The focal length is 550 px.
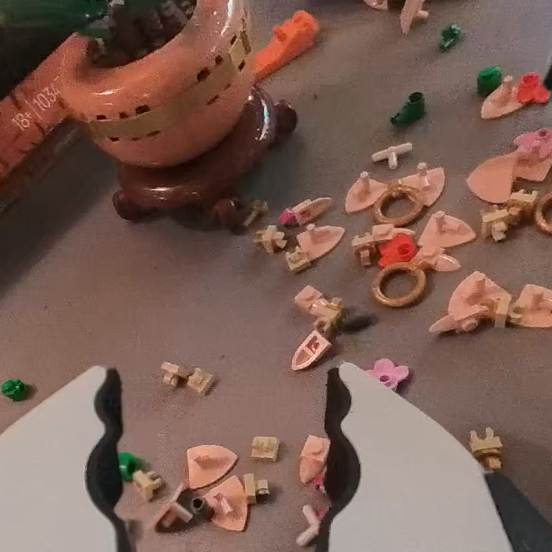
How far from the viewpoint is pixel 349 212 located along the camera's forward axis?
0.246 meters

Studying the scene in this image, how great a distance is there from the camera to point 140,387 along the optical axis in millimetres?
217

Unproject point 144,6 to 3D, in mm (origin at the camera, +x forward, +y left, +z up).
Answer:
(205, 45, 85)

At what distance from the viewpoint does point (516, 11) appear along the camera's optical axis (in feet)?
0.978

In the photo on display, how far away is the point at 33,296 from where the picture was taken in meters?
0.274

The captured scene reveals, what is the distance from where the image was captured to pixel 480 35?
0.295 metres

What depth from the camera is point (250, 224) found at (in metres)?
0.260

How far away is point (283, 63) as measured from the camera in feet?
1.085

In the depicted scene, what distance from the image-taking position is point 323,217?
250mm

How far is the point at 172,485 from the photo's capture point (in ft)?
0.602
